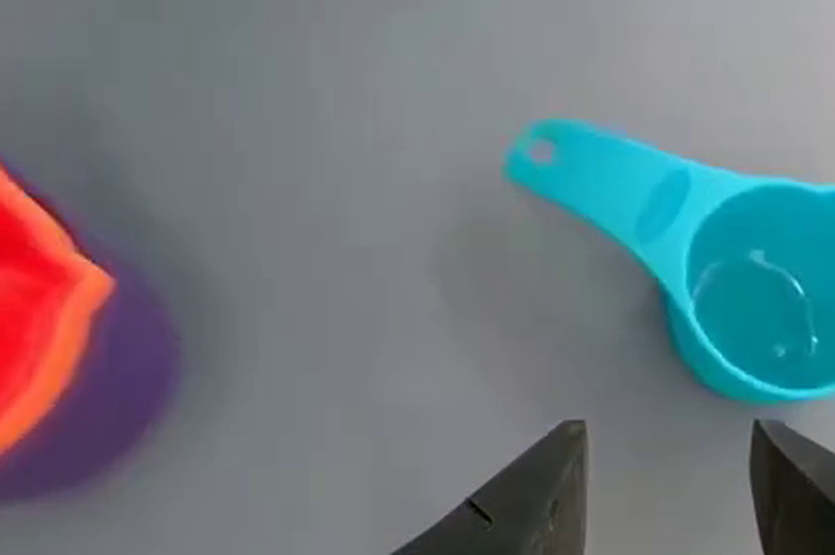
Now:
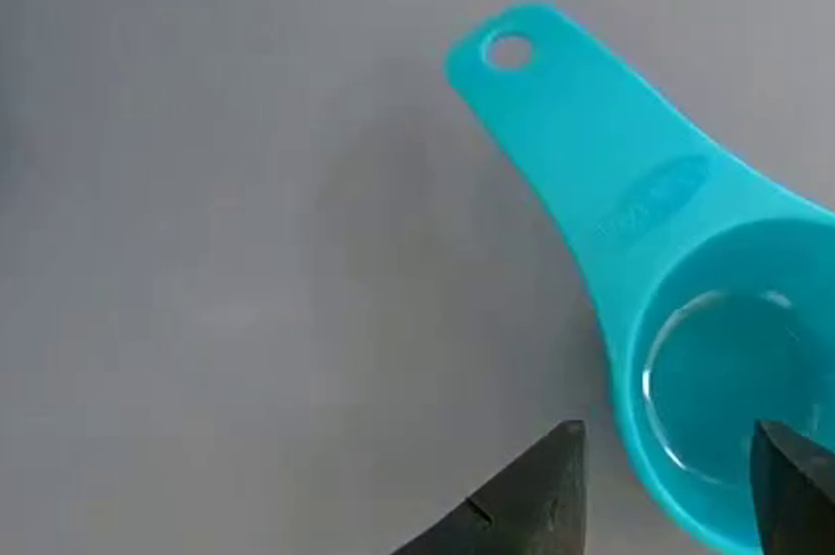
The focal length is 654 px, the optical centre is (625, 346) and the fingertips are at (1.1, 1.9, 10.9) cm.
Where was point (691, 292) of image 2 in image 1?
[704, 262]
